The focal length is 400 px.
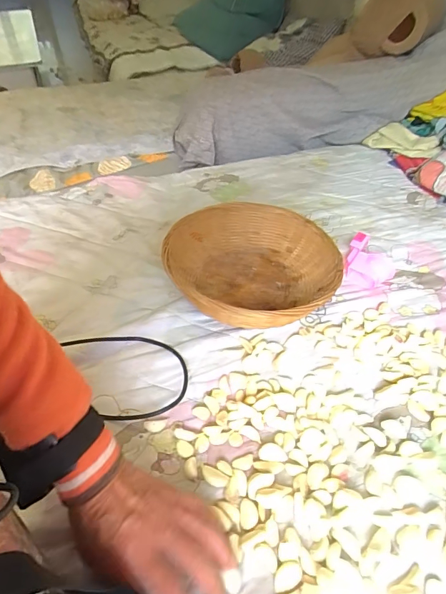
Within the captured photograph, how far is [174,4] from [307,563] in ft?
9.45

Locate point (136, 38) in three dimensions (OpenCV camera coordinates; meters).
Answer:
(-0.458, -1.364, 2.136)

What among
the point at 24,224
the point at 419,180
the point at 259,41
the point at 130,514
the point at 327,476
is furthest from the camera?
the point at 259,41

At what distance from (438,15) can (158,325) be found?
115.2 cm

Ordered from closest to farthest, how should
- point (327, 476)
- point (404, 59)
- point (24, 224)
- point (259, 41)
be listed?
point (327, 476)
point (24, 224)
point (404, 59)
point (259, 41)

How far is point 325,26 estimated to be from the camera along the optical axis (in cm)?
152.4

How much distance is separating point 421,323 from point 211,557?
1.352 ft

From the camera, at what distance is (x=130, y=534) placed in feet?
1.05

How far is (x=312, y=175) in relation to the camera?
87.5 centimetres

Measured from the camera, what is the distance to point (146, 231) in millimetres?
722

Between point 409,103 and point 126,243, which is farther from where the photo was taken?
point 409,103

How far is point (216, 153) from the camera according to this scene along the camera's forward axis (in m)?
0.93

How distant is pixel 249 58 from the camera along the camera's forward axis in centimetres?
151.0

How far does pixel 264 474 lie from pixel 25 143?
1090 mm

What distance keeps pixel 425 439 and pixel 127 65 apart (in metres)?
2.01

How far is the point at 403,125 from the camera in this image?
1.01 metres

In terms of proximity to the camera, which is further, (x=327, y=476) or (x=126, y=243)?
(x=126, y=243)

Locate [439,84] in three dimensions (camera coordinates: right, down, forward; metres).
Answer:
(0.560, -0.549, 1.044)

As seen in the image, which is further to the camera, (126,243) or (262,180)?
(262,180)

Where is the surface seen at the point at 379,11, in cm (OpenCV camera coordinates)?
(41.2, -75.3, 106.7)

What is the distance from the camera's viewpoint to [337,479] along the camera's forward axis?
407mm

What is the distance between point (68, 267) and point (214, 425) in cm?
36.2

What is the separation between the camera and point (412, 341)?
53.2 centimetres
